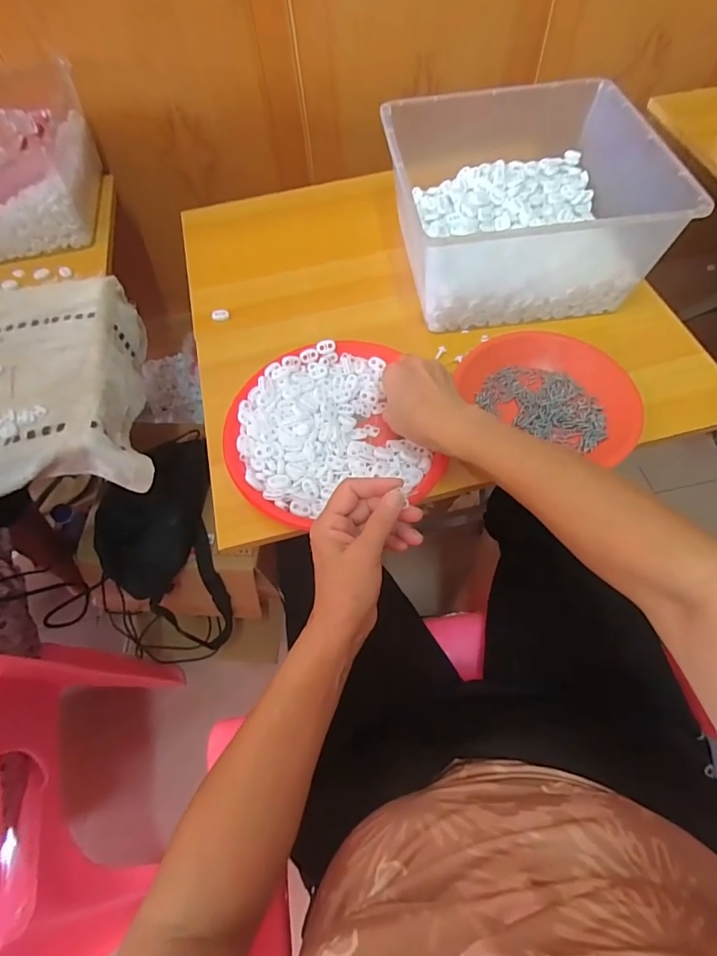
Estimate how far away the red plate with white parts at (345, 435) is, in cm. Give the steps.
Edges: (224, 461), (447, 461)
Physical size ≈ 24.3 cm
Apparent size = 447 − 224 = 223 px
Focal length ≈ 470 px
Depth = focal length × physical size ÷ apparent size = 470 × 24.3 ÷ 223 = 51.2 cm
